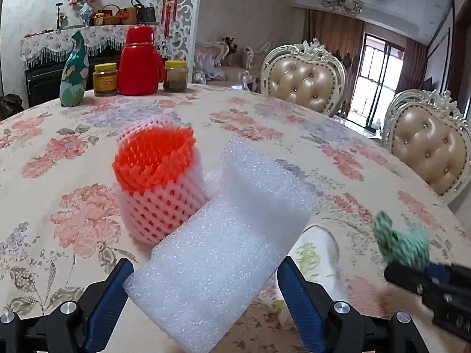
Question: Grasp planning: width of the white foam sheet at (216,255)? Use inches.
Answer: That'd be about 1.9 in.

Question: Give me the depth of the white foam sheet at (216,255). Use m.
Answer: Roughly 0.103 m from the viewpoint.

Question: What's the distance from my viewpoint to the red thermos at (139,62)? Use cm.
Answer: It's about 60.3 cm away.

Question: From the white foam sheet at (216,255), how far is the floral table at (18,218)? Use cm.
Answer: Just about 25.0 cm.

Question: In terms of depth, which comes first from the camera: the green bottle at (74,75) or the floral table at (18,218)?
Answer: The floral table is closer.

